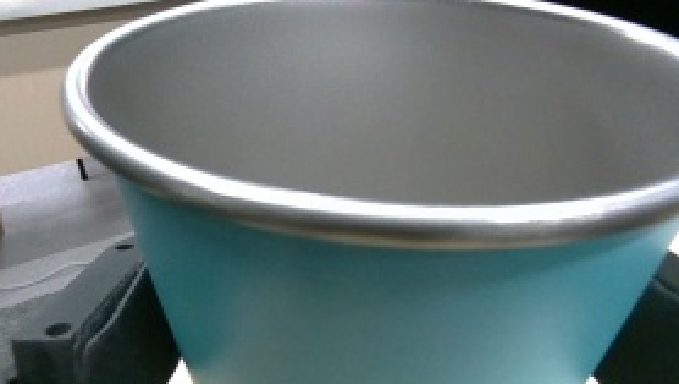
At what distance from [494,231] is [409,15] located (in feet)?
0.26

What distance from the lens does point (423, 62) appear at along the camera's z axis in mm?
114

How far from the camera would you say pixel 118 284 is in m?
0.08

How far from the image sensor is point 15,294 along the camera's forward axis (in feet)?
4.59

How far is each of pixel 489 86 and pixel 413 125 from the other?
0.02 meters

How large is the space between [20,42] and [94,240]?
2.115 feet

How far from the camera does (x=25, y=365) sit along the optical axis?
6.5cm

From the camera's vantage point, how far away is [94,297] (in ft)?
0.24

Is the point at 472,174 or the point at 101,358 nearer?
the point at 101,358

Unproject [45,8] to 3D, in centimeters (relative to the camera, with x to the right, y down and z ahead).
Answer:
(-64.9, -40.3, 117.9)

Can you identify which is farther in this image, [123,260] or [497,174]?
[497,174]

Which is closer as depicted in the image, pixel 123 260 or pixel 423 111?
pixel 123 260

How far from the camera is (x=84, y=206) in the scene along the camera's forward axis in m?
1.81

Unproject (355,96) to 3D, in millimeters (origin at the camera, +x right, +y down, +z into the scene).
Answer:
(3, -21, 118)

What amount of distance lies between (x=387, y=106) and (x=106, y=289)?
0.07 meters

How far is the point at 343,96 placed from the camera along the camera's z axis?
0.383 feet

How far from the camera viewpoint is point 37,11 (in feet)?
3.86
